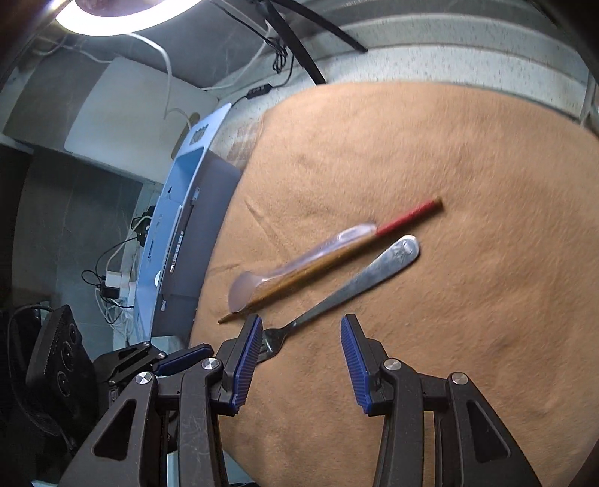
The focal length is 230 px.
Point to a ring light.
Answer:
[108, 15]

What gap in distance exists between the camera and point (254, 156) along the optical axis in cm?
24.2

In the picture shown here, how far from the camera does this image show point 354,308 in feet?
0.474

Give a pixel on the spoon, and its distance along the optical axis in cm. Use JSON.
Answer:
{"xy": [300, 265], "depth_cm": 17.4}

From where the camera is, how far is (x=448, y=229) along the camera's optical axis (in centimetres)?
11.5

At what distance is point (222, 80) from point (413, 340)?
62.6 cm

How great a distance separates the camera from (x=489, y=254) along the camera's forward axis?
9.6cm

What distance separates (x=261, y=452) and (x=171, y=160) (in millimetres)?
609

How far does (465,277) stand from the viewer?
0.104 meters

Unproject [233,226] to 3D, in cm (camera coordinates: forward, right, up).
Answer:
(23.6, -7.1, 3.6)

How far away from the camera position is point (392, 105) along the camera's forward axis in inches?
5.79

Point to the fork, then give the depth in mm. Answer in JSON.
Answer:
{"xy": [356, 281], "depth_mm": 146}

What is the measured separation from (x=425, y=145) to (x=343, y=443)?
0.704 feet

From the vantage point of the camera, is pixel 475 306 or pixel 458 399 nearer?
pixel 458 399

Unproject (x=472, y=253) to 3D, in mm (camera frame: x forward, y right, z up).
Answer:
(103, 96, 4)

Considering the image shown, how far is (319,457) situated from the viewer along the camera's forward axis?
0.128 metres

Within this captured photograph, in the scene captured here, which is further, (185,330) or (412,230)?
(185,330)

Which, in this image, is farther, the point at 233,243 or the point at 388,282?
the point at 233,243

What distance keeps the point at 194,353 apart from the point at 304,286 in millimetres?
113

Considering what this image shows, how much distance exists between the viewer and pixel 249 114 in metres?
0.363
